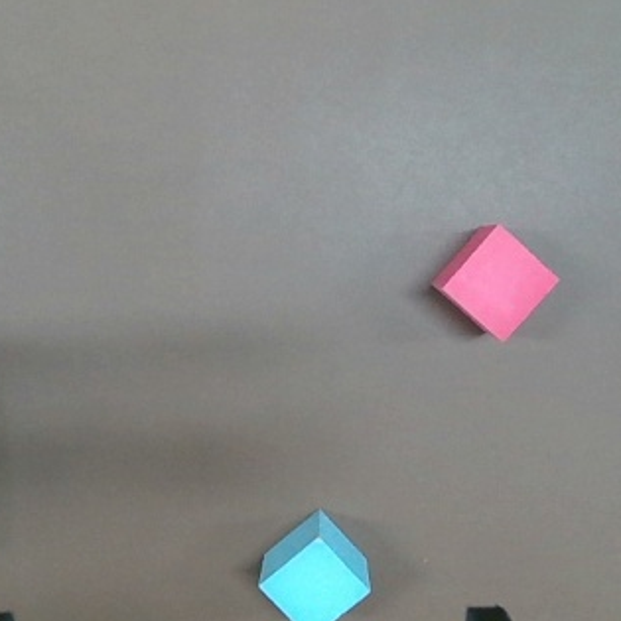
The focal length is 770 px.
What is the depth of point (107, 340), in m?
0.61
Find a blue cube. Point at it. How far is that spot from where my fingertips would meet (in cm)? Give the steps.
Where the fingertips would meet: at (244, 620), depth ~ 16.4 cm
Blue cube: at (314, 576), depth ~ 56.7 cm
Ahead = object depth - fingertip depth = 56.7 - 16.4 = 40.3 cm
Right of the fingertips ~ 2.6 cm
Down from the fingertips ~ 11.5 cm
Straight-line distance = sqrt(ahead**2 + right**2 + down**2) = sqrt(40.3**2 + 2.6**2 + 11.5**2) = 42.0 cm
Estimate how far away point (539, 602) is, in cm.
62.4
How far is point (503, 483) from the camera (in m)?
0.61
